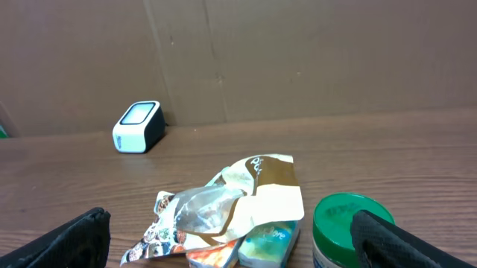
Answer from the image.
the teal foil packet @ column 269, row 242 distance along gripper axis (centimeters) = 12
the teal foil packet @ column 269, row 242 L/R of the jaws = right
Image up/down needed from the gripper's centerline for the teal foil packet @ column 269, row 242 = down
